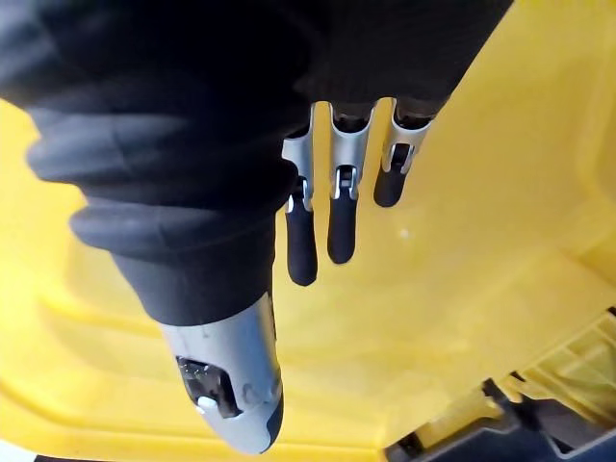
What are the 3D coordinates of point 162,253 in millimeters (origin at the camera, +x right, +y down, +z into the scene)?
(-24, 2, 51)

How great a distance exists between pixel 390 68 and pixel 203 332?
71 millimetres

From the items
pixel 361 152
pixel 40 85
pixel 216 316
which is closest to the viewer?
pixel 40 85

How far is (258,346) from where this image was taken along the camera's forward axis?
7.0 centimetres

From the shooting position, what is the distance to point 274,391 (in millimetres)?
81

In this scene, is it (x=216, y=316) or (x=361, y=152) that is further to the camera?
(x=361, y=152)

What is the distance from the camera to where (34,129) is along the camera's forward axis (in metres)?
0.112

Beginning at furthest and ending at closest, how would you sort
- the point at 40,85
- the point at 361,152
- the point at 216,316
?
the point at 361,152 > the point at 216,316 > the point at 40,85

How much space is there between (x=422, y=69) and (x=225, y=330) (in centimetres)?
7.4

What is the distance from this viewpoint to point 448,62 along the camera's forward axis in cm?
6.6

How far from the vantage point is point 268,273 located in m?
0.067

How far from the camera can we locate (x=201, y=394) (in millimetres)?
71

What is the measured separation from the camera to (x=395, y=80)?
69 mm

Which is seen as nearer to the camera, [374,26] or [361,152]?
[374,26]

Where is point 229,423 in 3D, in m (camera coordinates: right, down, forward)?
(-0.019, 0.048, 0.077)

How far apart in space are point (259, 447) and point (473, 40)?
11.8cm

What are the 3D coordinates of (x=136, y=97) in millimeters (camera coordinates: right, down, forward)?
(-22, -20, 39)

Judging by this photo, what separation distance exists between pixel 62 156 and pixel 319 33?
4.6 cm

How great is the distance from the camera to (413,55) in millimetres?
61

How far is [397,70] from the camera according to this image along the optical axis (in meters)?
0.065

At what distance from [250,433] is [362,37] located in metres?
0.099

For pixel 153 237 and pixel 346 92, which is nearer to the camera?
pixel 153 237

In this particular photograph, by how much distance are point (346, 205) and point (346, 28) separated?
0.091m
